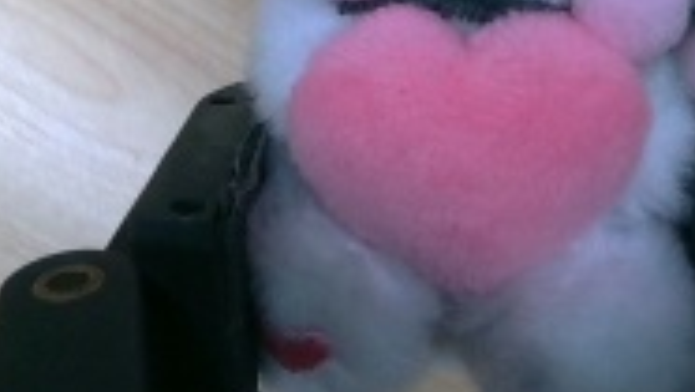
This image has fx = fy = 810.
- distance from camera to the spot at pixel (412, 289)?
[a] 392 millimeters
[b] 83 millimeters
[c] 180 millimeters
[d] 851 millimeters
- b
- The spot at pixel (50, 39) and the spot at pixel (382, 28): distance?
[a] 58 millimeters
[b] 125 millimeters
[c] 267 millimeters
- b
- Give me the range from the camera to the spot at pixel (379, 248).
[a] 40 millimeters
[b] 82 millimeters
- b
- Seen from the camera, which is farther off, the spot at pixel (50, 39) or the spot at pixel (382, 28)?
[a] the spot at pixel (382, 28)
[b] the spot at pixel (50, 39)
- b
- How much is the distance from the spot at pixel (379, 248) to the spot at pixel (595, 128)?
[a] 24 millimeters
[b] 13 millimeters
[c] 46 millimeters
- a
